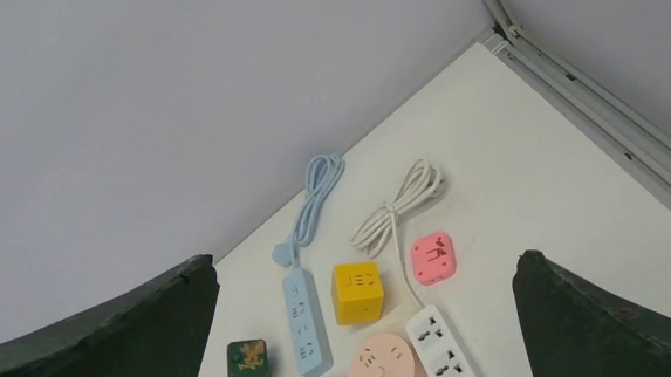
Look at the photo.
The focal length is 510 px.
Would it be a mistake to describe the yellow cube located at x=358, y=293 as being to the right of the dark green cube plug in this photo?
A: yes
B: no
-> B
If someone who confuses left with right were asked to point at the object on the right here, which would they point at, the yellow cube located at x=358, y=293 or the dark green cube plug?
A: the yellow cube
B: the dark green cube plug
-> B
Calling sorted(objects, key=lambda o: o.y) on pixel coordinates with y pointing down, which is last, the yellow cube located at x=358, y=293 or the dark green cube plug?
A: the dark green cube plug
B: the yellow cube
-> A
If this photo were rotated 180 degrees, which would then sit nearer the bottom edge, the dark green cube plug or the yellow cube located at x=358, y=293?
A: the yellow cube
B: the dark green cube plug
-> A
